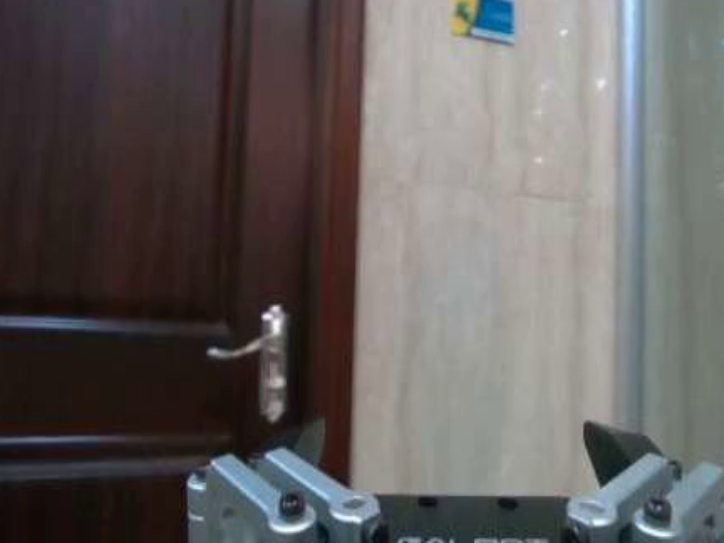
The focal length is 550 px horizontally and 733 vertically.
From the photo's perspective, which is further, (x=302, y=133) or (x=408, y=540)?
(x=302, y=133)

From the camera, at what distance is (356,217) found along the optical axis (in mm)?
915

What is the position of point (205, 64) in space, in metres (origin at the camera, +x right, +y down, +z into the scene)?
(-0.272, -0.275, 0.996)

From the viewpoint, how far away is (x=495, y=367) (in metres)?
0.958

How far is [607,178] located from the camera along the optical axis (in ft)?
3.303

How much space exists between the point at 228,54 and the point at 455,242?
47.4 centimetres

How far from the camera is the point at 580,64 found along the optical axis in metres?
1.009

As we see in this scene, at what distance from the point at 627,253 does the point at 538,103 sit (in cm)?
27.3

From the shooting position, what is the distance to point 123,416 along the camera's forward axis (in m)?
0.961

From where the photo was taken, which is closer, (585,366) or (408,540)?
(408,540)

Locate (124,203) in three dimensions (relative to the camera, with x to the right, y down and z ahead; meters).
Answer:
(-0.394, -0.087, 0.970)

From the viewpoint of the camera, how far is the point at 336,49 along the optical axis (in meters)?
0.925

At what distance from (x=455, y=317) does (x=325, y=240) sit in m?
0.245

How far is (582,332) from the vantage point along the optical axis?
0.987m

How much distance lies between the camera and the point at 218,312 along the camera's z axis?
3.230 ft

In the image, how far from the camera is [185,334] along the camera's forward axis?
3.201ft

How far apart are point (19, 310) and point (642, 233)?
1077 mm

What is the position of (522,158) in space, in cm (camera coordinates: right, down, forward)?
(29.7, -15.7, 98.1)

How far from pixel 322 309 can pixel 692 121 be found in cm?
69.1

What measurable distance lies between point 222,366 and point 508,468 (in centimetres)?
52.1

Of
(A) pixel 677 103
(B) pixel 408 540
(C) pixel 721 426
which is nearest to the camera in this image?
(B) pixel 408 540

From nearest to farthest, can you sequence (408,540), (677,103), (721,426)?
(408,540), (721,426), (677,103)
